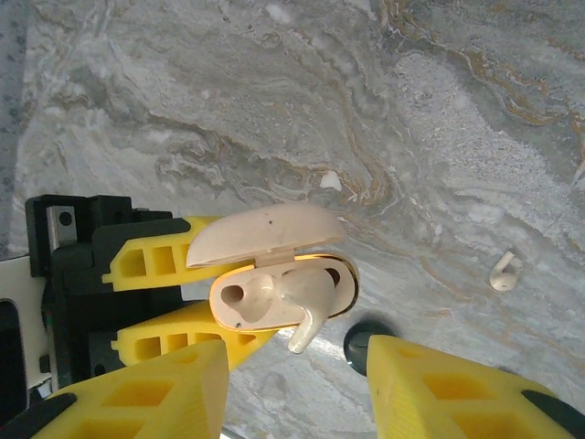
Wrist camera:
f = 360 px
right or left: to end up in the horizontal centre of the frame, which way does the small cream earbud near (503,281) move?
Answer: left
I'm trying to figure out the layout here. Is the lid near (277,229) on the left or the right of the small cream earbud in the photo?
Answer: left
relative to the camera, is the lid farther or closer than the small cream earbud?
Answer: closer
